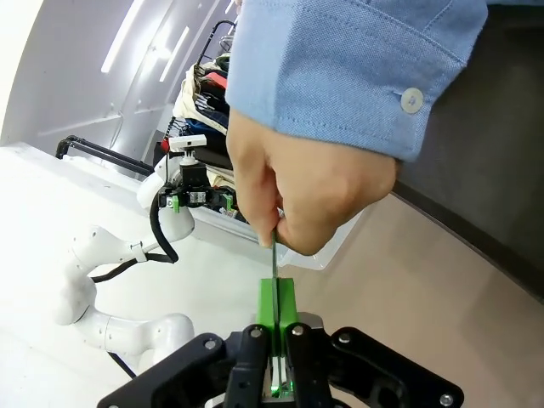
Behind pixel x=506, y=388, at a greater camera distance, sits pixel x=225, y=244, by 5.7 ft.
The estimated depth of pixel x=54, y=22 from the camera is 4.6 ft.
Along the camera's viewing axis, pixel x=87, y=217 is 5.5 ft out.
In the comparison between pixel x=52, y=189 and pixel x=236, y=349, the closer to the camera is pixel x=236, y=349.
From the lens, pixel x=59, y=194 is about 5.2 ft away.
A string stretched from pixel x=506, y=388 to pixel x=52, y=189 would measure 7.0 ft.
